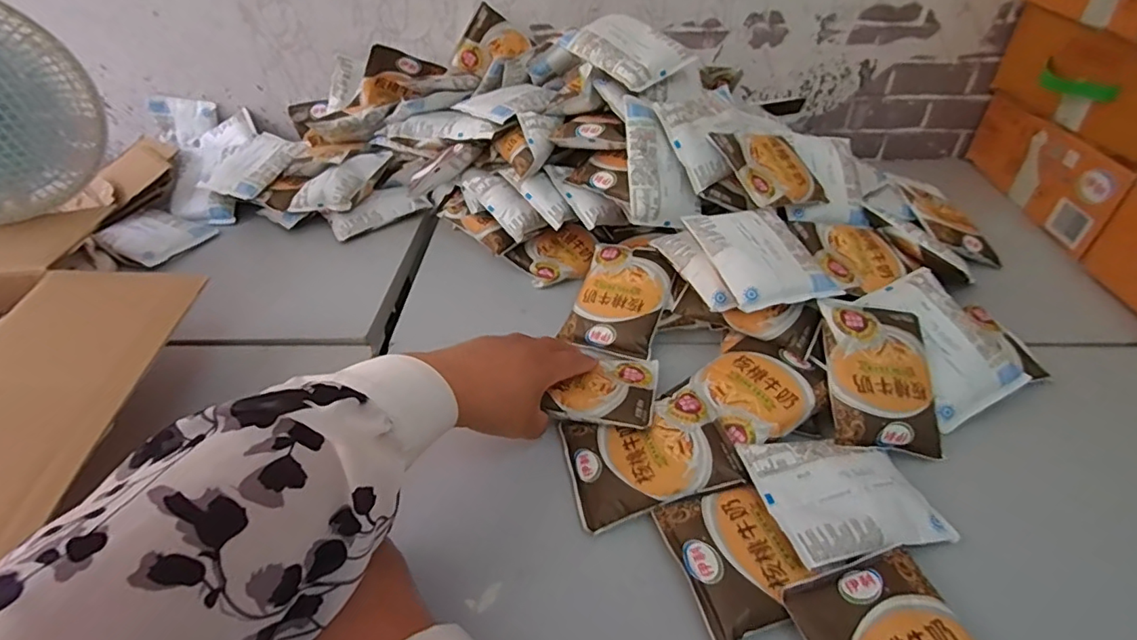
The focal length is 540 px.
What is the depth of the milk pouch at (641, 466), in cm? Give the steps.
Edges: (574, 495), (732, 443)
Physical span ~ 13.2 cm
Span in pixels = sqrt((732 - 574)**2 + (495 - 443)**2) = 166 px
Depth = focal length * physical span / span in pixels = 540 * 13.2 / 166 = 42.9 cm
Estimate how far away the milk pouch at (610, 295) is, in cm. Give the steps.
Edges: (647, 247), (602, 351)
Physical span ~ 11.6 cm
Span in pixels = sqrt((647 - 602)**2 + (351 - 247)**2) = 113 px
Depth = focal length * physical span / span in pixels = 540 * 11.6 / 113 = 55.4 cm
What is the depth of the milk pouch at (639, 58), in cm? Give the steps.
Edges: (566, 46), (696, 58)
Physical span ~ 14.1 cm
Span in pixels = sqrt((696 - 566)**2 + (58 - 46)**2) = 131 px
Depth = focal length * physical span / span in pixels = 540 * 14.1 / 131 = 58.1 cm
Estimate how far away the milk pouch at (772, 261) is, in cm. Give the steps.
Edges: (682, 218), (843, 293)
Physical span ~ 16.2 cm
Span in pixels = sqrt((843 - 682)**2 + (293 - 218)**2) = 178 px
Depth = focal length * physical span / span in pixels = 540 * 16.2 / 178 = 49.1 cm
